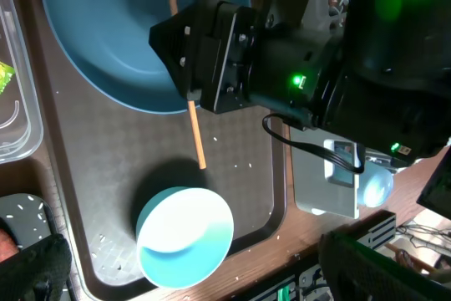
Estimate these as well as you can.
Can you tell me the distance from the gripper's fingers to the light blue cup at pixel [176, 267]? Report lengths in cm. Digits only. 26.2
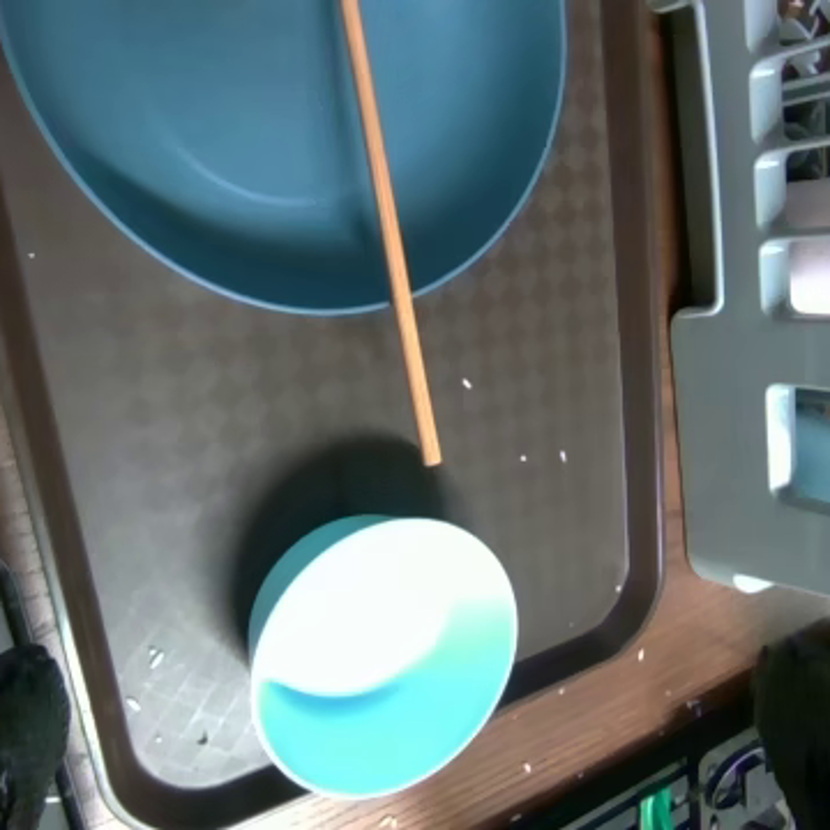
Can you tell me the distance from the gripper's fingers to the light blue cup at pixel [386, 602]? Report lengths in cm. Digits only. 25.7
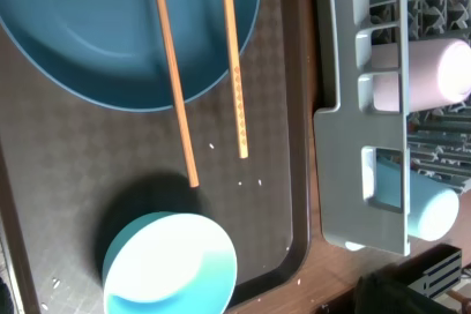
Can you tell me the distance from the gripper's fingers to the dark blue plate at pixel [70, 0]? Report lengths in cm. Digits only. 24.9
